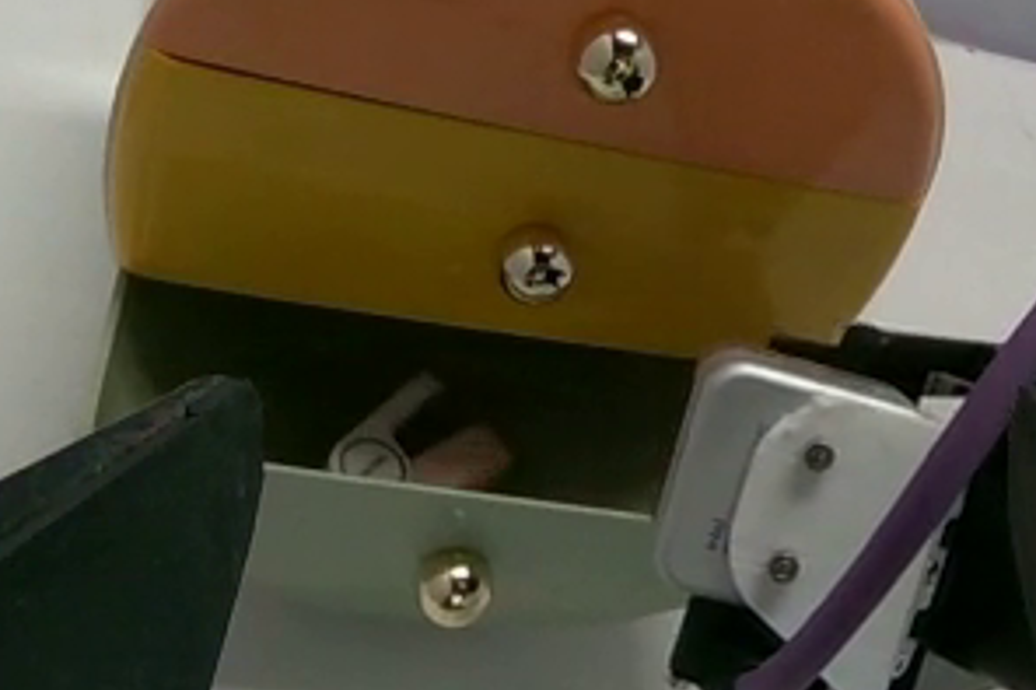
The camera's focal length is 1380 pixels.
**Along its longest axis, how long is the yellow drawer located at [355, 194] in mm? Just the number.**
217

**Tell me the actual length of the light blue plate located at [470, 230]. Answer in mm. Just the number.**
no light blue plate in this image

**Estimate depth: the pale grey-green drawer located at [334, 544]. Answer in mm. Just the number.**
389

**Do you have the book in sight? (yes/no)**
no

